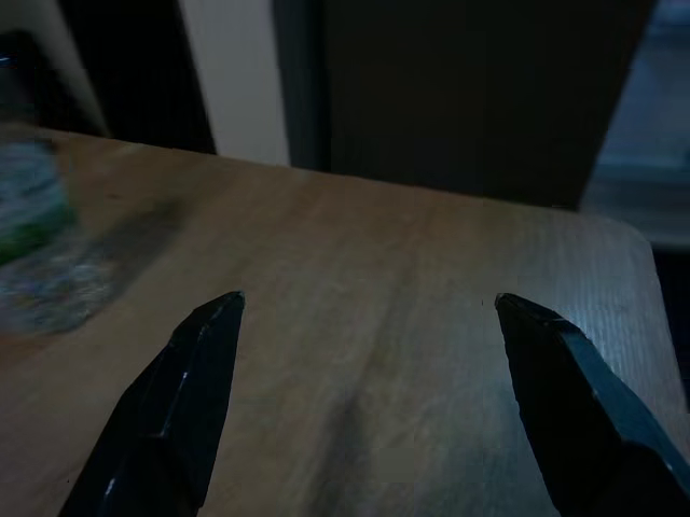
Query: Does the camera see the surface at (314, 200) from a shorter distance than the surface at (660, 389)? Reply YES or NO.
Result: NO
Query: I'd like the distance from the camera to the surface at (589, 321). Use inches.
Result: 9.3 inches from the camera.
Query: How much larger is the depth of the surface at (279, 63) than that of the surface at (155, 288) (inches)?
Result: Looks like 13.9 inches.
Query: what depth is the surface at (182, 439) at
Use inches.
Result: It's 2.7 inches away.
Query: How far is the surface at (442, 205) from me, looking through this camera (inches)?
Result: About 12.8 inches from the camera.
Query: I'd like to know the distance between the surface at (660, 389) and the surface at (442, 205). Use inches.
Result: I'd say 6.9 inches.
